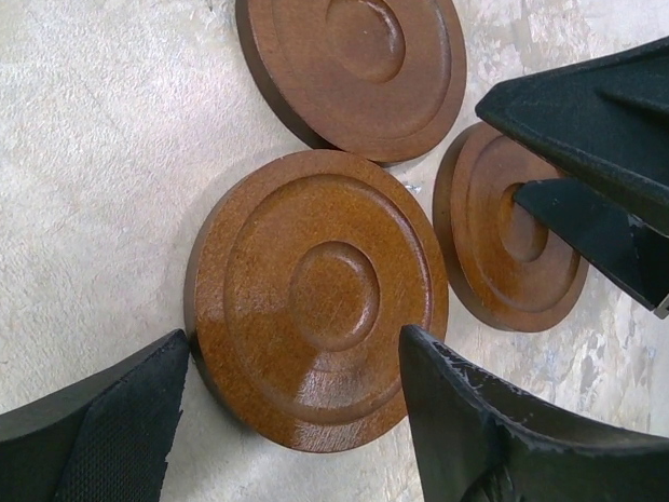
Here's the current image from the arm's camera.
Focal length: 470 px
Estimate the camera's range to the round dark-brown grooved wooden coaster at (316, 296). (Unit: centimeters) 16.9 cm
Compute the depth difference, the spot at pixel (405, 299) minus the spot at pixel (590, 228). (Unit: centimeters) -3.0 cm
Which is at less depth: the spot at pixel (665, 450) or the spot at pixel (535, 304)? The spot at pixel (665, 450)
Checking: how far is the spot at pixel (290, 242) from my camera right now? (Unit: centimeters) 16.4 cm
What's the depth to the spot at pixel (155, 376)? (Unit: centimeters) 11.4 cm
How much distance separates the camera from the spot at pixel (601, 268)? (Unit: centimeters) 21.6 cm
